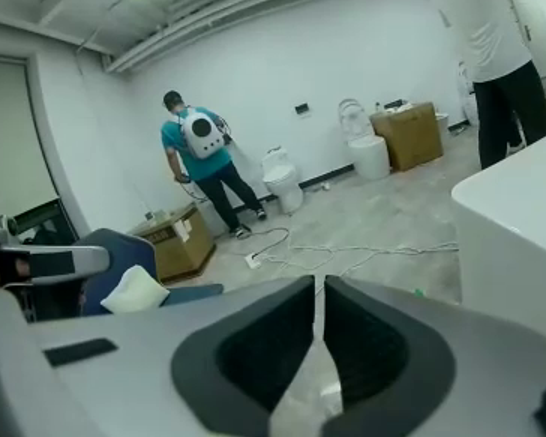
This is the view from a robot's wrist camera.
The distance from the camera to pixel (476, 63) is 71 cm.
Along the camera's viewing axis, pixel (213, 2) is 202 cm out.
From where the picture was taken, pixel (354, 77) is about 258 cm away.
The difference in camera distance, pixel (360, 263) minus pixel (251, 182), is -196 cm.
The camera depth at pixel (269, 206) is 316 cm.
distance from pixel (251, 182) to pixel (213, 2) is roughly 249 cm
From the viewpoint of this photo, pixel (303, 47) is 249 cm away.
